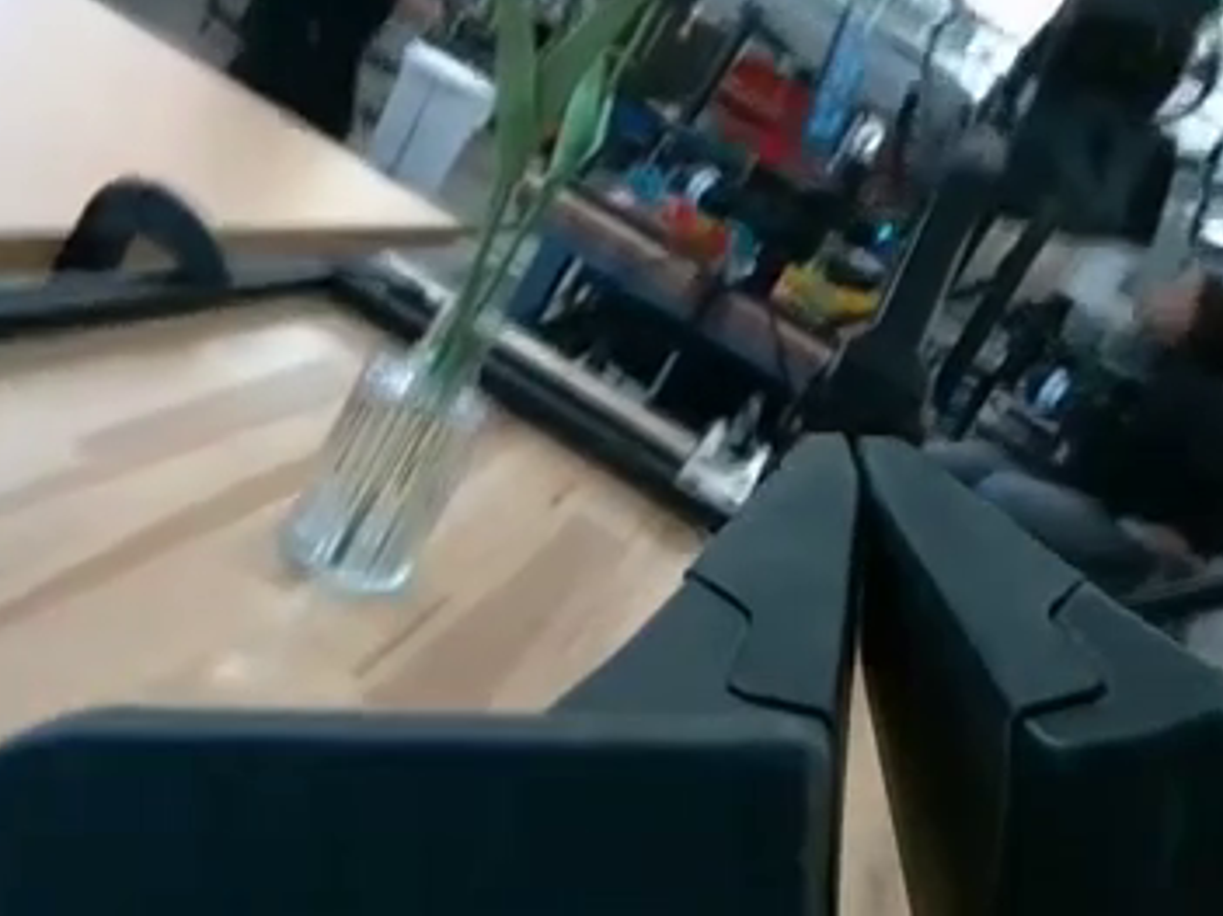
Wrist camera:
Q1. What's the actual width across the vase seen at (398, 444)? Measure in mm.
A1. 56 mm

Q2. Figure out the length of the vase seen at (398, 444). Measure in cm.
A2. 12.6 cm

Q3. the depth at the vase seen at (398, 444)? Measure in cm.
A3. 46.3 cm

